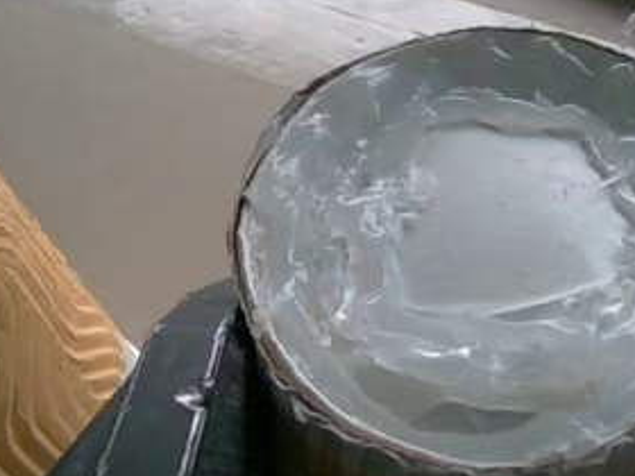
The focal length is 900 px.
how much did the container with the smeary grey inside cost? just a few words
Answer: can't tell from a photo
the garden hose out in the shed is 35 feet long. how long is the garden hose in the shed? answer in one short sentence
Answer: the garden hose is 35 feet long.
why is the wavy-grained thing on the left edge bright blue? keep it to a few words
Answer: it's not blue, it's orange-tan
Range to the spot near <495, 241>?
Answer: 8.2 cm.
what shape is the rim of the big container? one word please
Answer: round
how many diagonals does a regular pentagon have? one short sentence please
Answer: a regular pentagon has five diagonals.
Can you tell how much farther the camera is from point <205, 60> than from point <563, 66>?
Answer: 14.5 cm.
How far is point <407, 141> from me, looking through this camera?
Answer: 9.0 cm.
